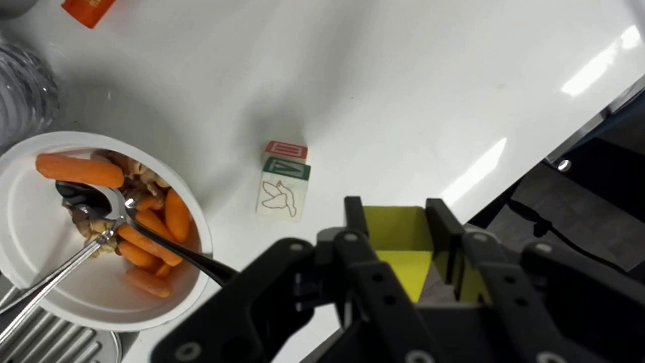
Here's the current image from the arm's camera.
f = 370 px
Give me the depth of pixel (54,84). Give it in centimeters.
26.6 cm.

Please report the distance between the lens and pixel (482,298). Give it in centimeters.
9.8 cm.

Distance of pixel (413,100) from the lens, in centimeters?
27.3 cm.

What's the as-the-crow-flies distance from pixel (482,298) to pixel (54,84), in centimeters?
30.6 cm.

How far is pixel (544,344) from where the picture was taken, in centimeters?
7.3 cm.

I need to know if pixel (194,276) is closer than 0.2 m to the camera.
No.

